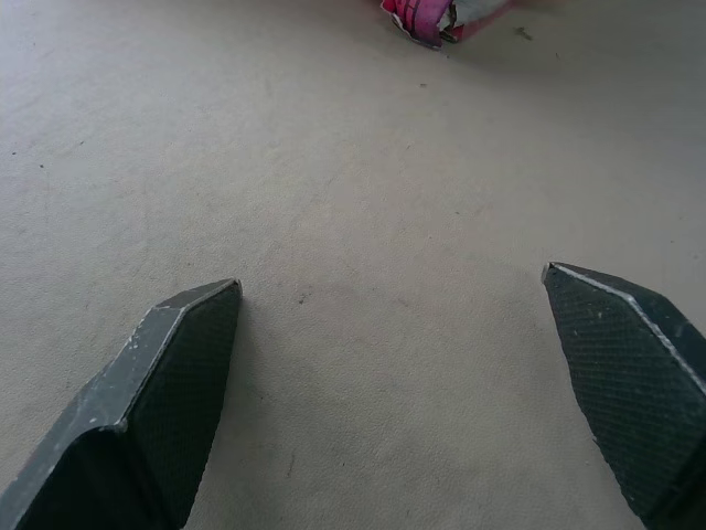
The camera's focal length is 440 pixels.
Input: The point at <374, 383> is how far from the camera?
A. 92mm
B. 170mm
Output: A.
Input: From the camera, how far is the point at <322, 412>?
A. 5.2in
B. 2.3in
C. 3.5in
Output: C.
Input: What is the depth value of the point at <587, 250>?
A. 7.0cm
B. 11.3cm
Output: B.
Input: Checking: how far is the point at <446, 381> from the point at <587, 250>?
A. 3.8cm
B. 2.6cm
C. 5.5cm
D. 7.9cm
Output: C.
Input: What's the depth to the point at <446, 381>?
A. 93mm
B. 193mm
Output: A.
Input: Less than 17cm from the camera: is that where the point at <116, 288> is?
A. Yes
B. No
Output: A.
